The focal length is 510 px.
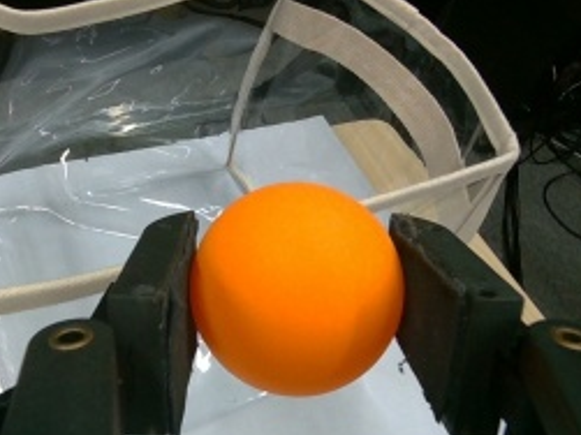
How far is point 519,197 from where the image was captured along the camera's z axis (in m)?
1.530

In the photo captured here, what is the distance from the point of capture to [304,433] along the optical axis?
0.334 metres

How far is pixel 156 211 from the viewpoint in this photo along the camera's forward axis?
1.317 feet

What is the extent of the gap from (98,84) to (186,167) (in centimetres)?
15.1

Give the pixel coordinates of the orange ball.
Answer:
(295, 288)

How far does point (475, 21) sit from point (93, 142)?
1.219 m

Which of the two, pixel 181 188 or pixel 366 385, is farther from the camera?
pixel 181 188

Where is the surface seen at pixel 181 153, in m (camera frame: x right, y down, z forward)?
(-0.098, -0.057, 0.444)

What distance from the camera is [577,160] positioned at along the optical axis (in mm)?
1703

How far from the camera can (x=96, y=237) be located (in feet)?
1.232

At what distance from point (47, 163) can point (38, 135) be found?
0.078 meters

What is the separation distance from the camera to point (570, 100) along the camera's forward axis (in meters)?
1.722

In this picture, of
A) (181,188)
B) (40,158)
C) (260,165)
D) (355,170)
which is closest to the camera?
(40,158)

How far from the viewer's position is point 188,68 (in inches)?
12.66

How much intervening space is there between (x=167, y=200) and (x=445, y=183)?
0.267 m

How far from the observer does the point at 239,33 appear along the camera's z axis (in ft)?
1.026

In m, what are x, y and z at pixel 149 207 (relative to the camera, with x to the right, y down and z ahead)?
(-0.115, -0.008, 0.402)

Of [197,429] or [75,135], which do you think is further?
[75,135]
